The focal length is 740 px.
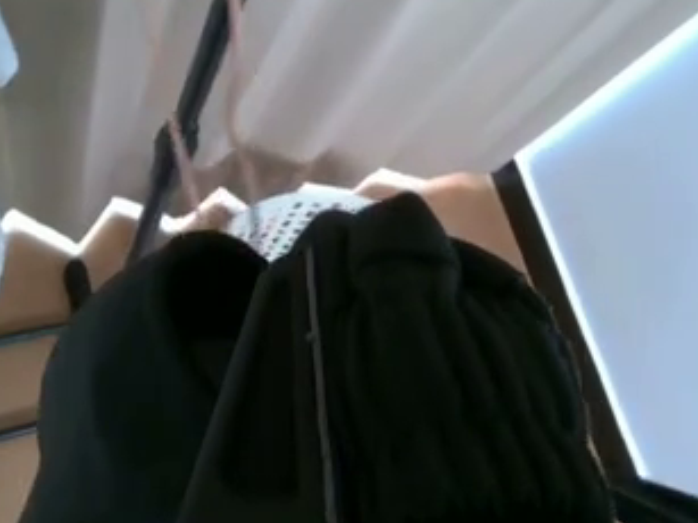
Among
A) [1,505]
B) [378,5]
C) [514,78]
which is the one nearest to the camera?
[378,5]

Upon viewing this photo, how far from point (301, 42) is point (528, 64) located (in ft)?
1.545

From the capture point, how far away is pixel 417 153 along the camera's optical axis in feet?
5.157

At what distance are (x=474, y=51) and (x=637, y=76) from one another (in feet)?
1.443

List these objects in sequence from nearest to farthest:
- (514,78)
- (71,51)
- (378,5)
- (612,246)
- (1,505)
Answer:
1. (71,51)
2. (378,5)
3. (1,505)
4. (514,78)
5. (612,246)

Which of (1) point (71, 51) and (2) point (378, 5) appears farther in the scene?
(2) point (378, 5)

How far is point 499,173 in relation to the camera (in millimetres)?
1838

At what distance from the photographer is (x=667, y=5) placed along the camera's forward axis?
1.274m

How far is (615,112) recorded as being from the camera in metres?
1.522

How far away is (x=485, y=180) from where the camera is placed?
6.105ft

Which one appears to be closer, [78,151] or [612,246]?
[78,151]

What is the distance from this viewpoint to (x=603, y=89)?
1540 mm

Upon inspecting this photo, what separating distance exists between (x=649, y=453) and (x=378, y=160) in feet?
2.718

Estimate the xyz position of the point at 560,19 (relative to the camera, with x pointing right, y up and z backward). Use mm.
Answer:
(321, 370, -1194)

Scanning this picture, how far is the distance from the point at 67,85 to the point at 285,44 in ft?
0.968

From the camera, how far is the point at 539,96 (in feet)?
4.830

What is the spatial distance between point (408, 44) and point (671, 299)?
75.4cm

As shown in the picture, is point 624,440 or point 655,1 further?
point 624,440

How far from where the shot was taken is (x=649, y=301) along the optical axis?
1524mm

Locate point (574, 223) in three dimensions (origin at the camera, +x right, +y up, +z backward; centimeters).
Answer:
(48.3, 7.9, -166.4)

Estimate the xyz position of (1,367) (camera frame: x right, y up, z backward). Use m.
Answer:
(-0.601, -0.182, -1.233)

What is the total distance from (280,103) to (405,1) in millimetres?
265

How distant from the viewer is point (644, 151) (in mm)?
1480
